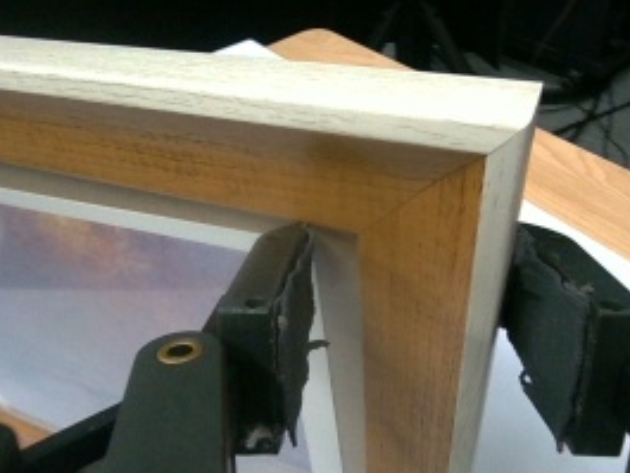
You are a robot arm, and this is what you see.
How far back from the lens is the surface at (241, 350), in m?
0.071m from the camera.
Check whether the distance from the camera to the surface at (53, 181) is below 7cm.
No.
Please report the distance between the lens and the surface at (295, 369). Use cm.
The depth is 7.9cm.
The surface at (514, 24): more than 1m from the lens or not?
Yes.
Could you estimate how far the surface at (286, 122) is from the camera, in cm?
Maybe 8.3cm.
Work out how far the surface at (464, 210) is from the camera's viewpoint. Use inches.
3.0in or so.
